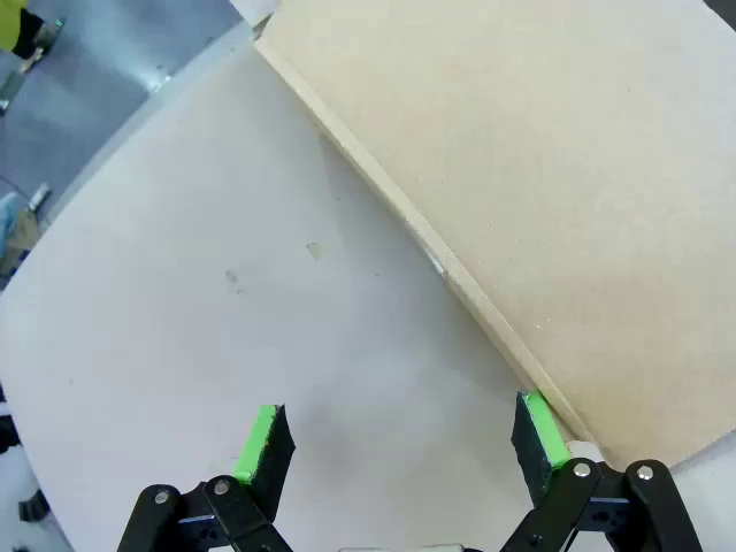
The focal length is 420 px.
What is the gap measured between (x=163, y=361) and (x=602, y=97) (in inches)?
11.62

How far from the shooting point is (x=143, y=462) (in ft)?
0.872

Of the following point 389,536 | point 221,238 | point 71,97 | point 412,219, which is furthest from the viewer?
point 71,97

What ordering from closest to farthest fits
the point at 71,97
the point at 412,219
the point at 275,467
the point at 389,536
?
the point at 275,467 → the point at 412,219 → the point at 389,536 → the point at 71,97

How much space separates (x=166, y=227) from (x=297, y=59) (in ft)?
0.598

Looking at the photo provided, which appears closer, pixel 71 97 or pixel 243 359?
pixel 243 359

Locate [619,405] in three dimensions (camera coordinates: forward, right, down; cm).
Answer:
(11.3, 8.0, 3.9)

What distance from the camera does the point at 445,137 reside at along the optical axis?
5.11 inches

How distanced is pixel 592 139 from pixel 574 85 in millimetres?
17

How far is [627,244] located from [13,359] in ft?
1.629

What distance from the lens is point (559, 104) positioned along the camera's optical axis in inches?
4.23

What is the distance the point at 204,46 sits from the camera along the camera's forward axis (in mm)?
1352

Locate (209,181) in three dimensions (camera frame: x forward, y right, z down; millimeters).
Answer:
(280, -114, -73)

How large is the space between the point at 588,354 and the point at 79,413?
0.368m

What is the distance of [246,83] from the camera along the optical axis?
28.6 cm

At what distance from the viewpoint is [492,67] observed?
116 millimetres

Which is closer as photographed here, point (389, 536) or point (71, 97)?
point (389, 536)

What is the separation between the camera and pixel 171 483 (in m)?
0.259

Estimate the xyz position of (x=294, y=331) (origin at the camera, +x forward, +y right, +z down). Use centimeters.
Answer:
(25.3, -4.5, 3.0)

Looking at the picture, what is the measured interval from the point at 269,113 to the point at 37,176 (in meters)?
2.025

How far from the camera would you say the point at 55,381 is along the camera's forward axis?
294mm

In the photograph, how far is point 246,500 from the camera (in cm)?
8.5
